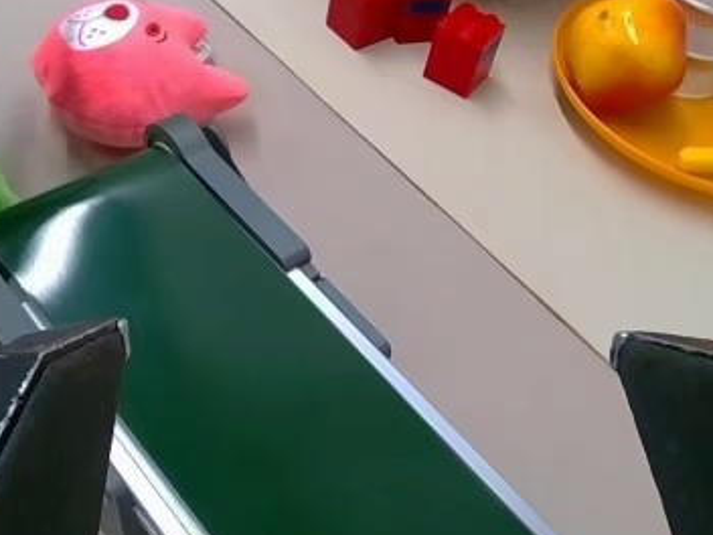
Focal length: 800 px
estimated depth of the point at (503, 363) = 14.5 in.
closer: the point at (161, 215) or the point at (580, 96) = The point at (161, 215).
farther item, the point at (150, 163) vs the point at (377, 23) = The point at (377, 23).
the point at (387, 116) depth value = 18.2 in.
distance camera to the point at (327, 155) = 17.1 in.
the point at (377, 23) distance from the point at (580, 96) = 5.0 in.
